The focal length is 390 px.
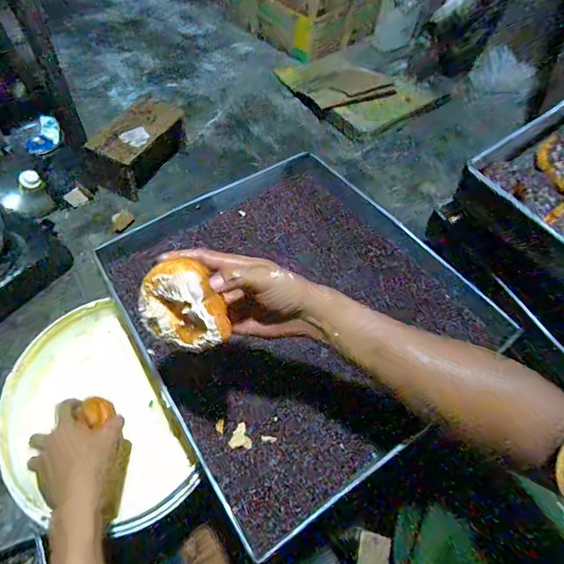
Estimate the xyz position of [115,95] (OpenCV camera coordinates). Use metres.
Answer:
(-0.718, -0.805, 1.544)

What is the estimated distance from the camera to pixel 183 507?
740 millimetres

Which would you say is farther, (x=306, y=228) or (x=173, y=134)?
(x=173, y=134)

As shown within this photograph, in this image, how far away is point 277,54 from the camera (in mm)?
1643

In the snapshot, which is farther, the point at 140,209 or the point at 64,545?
the point at 140,209

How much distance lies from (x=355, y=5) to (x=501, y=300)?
1437mm

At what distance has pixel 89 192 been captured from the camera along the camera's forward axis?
117.5 centimetres

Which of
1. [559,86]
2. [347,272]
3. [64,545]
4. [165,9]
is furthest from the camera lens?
[165,9]

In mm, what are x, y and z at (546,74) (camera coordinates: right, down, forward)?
(534, -426, 818)

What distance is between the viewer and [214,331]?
346mm

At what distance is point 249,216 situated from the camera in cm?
71.8

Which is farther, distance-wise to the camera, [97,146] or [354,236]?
[97,146]

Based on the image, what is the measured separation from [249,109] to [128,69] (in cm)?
66.6

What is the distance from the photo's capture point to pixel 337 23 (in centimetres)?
157.7

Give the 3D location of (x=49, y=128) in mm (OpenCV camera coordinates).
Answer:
(-804, -529, 1228)

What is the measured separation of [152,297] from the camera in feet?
1.206

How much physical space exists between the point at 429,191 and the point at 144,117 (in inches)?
37.50

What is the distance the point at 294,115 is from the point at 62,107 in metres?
0.843

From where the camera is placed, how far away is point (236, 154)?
4.662 feet

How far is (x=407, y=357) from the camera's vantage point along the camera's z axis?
409 mm

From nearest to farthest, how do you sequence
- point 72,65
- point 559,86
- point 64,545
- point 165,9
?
1. point 64,545
2. point 559,86
3. point 72,65
4. point 165,9

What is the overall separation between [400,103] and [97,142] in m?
1.198

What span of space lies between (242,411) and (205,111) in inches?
51.69
